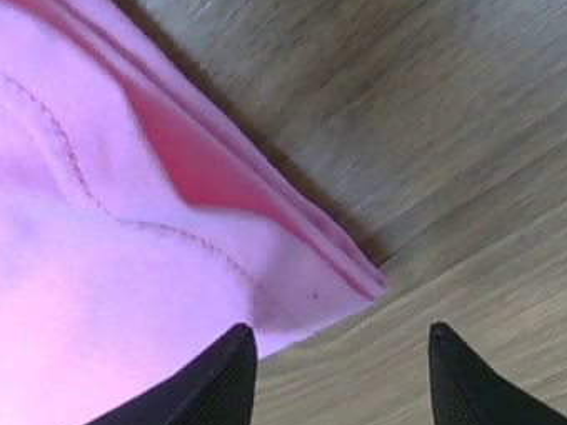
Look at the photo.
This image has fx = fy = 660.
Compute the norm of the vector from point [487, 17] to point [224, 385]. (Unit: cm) 8.0 centimetres
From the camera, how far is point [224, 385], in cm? 11.4 centimetres
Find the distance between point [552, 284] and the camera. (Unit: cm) 15.5 centimetres
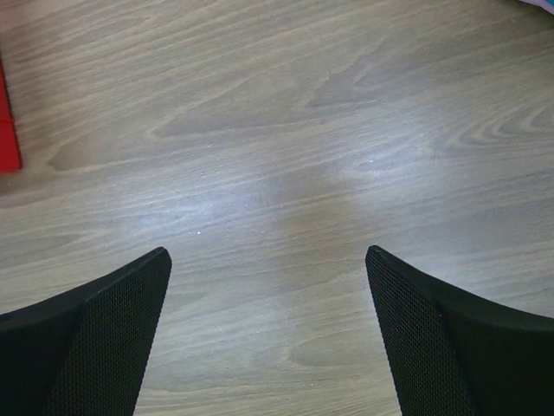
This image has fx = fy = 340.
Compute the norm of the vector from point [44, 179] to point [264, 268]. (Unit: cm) 22.0 centimetres
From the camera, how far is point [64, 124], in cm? 30.3 centimetres
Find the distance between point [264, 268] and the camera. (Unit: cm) 28.4 centimetres
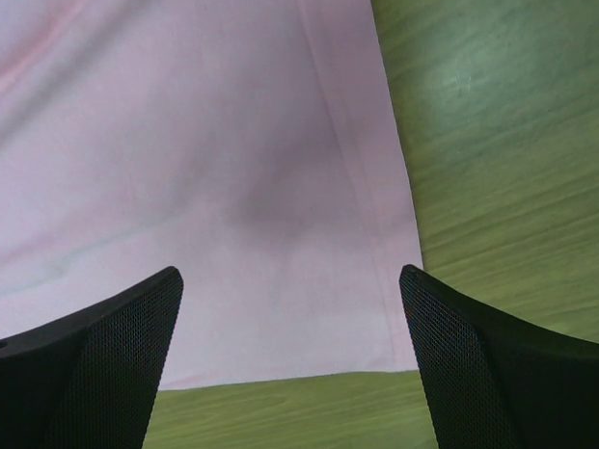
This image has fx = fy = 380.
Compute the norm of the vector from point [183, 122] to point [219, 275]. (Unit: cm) 8.3 centimetres
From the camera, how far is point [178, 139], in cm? 15.9 centimetres
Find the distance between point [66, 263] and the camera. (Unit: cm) 20.8 centimetres
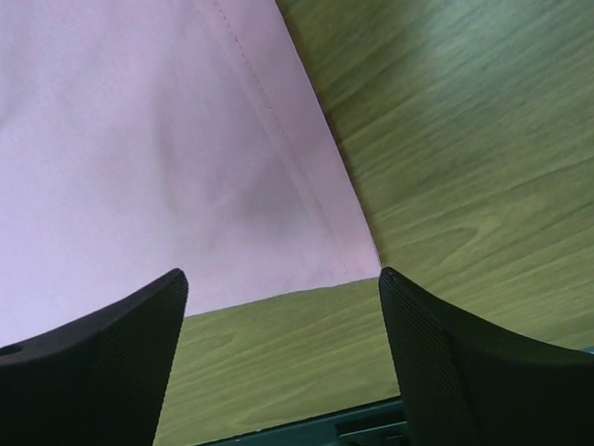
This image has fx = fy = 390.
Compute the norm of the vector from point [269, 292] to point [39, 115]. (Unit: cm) 13.2 centimetres
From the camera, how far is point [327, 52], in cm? 13.0 centimetres
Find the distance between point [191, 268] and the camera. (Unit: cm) 20.2 centimetres
